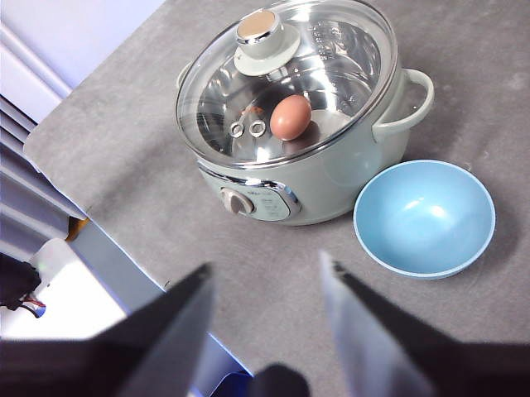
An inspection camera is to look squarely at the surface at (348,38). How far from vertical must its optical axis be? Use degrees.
63

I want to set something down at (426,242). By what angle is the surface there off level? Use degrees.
4

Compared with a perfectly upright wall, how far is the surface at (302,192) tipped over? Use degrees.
6

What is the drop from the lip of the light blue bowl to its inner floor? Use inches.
1.9

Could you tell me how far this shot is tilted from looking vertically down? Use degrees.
38

